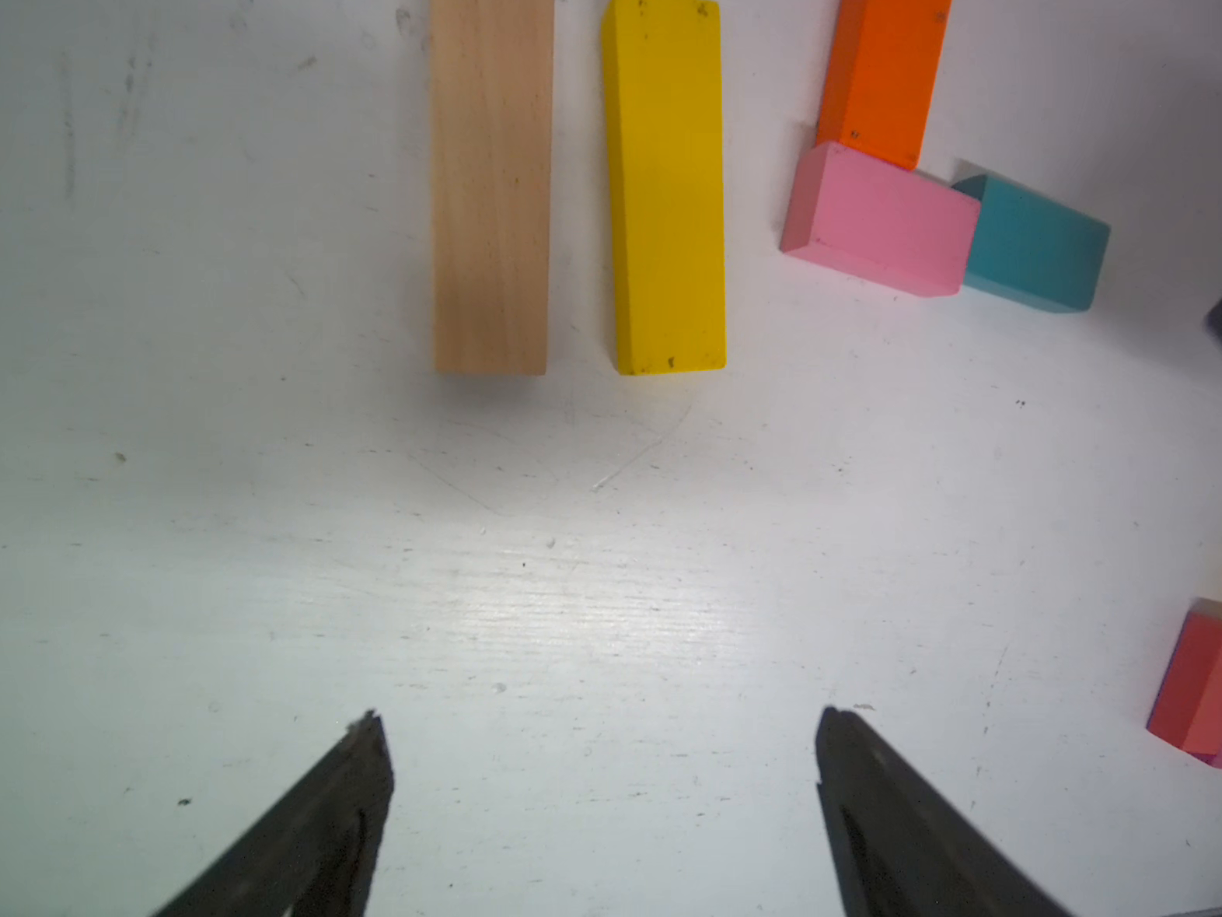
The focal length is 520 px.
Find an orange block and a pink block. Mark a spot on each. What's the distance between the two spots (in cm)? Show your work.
Orange block: at (893, 17), depth ≈ 14.7 cm
Pink block: at (882, 225), depth ≈ 15.2 cm
Gap in the image plane ≈ 5.3 cm
Depth gap = 15.2 - 14.7 = 0.5 cm
Straight-line distance = √(gap in the image plane² + depth gap²) = √(5.3² + 0.5²) = 5.3 cm
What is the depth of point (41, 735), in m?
0.133
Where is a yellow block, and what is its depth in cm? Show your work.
Pixel: (659, 33)
Edges: (611, 183), (722, 180)
Span in the image = √((722 - 611)² + (183 - 180)²) = 111 px
Physical span ≈ 3.1 cm
Distance = focal length · physical span / span in the image = 520 · 3.1 / 111 = 14.5 cm
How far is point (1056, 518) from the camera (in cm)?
21.2
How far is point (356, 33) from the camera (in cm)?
12.7
